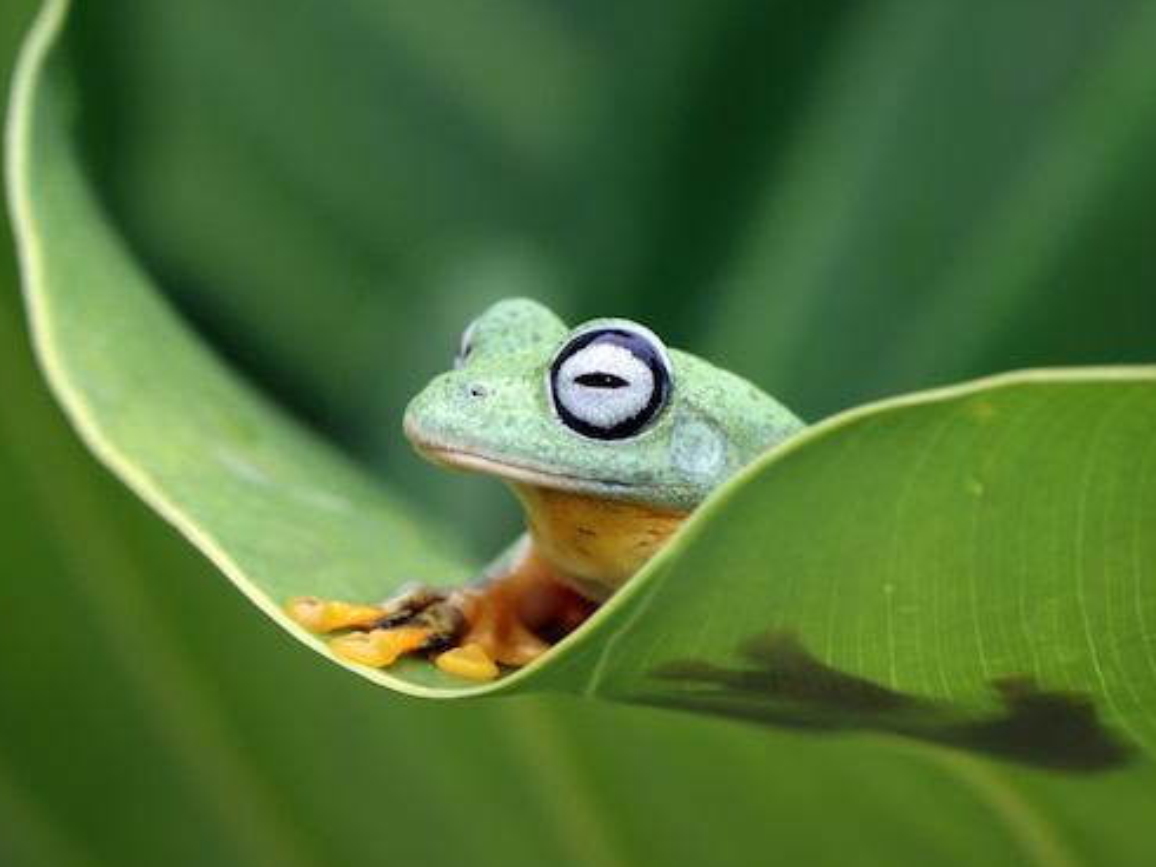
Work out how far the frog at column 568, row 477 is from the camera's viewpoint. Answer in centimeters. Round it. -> It's roughly 16 cm from the lens.
